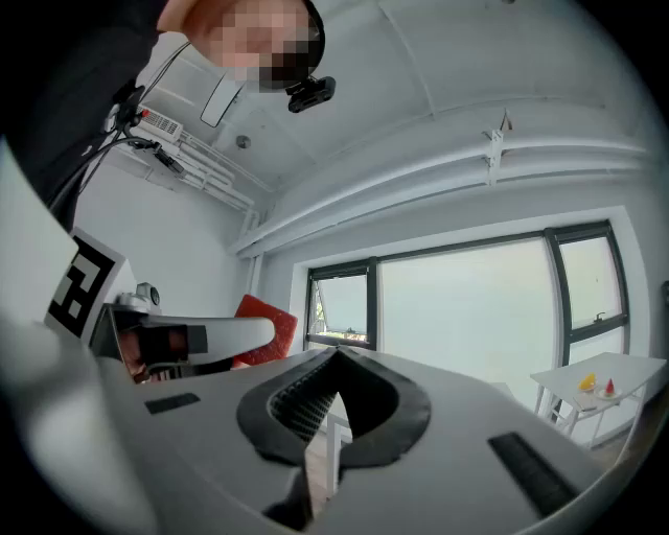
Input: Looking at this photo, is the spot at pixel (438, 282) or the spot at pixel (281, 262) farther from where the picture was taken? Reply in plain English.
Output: The spot at pixel (281, 262) is more distant.
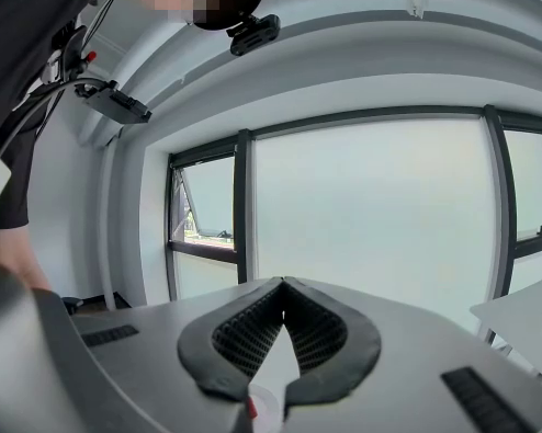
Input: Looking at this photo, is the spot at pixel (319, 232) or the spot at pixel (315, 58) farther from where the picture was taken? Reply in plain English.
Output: The spot at pixel (319, 232) is more distant.
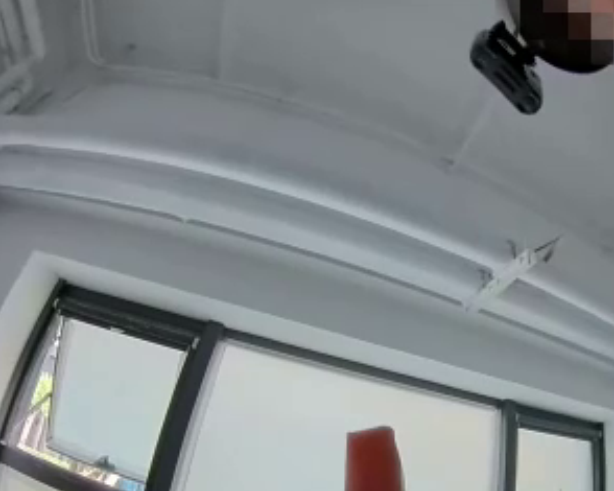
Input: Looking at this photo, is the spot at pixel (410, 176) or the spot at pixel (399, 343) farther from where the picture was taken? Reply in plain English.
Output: The spot at pixel (410, 176) is more distant.
